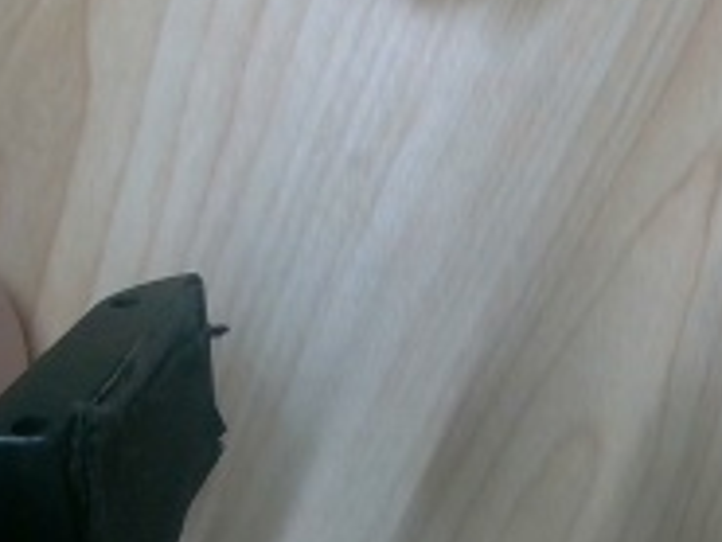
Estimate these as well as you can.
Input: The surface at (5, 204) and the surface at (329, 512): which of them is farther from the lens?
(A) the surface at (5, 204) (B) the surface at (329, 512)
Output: A
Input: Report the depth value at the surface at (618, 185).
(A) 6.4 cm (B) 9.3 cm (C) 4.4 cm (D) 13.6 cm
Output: D
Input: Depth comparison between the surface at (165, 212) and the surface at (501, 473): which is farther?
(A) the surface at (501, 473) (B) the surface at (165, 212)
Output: B
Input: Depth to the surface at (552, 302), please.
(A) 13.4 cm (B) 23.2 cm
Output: A
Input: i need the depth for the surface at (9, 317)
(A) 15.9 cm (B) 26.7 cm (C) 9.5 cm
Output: A
